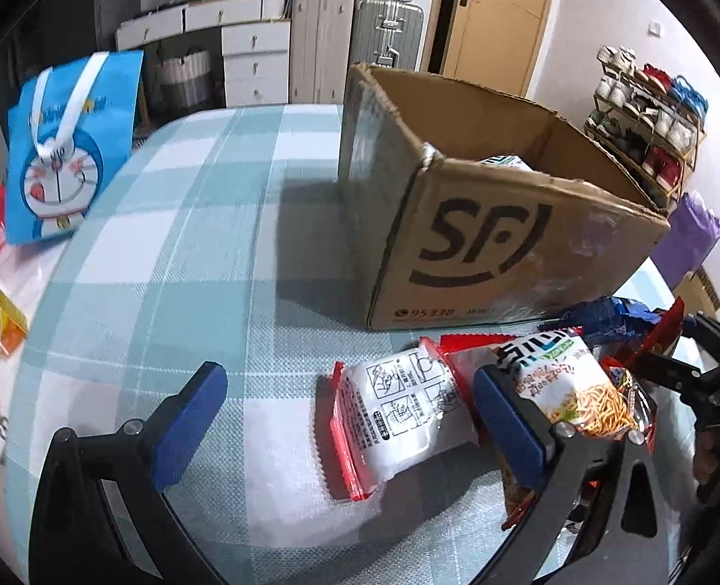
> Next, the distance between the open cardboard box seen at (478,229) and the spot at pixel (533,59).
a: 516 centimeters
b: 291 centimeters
b
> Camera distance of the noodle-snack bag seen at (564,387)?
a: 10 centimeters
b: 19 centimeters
a
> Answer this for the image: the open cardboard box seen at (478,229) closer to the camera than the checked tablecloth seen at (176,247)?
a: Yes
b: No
a
